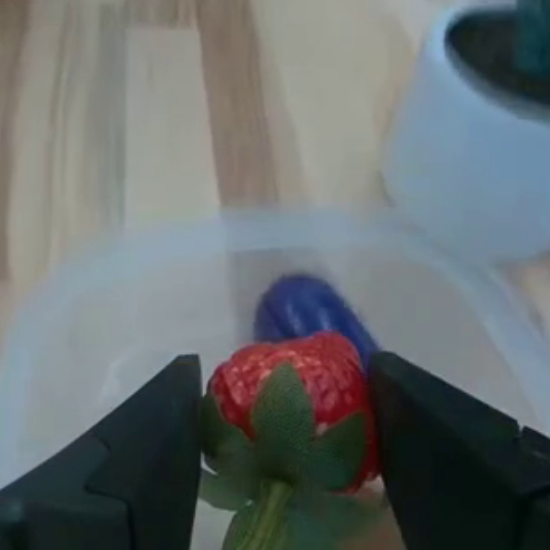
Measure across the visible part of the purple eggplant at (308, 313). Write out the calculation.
True size ~ 3.6 cm
Endpoints: (260, 302), (362, 326)
Apparent size = sqrt((362 - 260)**2 + (326 - 302)**2) = 105 px
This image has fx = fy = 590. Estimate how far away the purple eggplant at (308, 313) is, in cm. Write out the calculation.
Distance = focal length * true size / apparent size = 590 * 3.6 / 105 = 20.2 cm
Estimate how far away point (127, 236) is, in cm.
26.1
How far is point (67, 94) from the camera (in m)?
0.314
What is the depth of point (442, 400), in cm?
8.3
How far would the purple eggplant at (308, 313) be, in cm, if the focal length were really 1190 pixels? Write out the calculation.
Distance = focal length * true size / apparent size = 1190 * 3.6 / 105 = 40.8 cm
